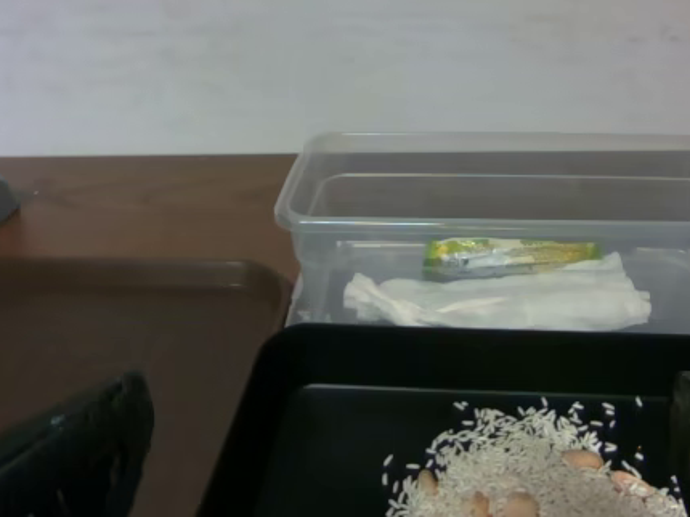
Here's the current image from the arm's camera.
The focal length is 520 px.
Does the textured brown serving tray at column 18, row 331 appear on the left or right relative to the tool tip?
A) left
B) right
A) left

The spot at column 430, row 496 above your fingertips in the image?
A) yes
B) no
B) no

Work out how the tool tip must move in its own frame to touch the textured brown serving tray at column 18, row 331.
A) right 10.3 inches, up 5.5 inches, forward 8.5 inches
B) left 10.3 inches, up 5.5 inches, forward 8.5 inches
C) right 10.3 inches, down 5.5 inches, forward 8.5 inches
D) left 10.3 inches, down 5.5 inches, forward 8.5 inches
D) left 10.3 inches, down 5.5 inches, forward 8.5 inches

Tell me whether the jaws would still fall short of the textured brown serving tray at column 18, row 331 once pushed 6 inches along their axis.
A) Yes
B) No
A) Yes

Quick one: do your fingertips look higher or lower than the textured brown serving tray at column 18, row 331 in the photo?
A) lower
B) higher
A) lower

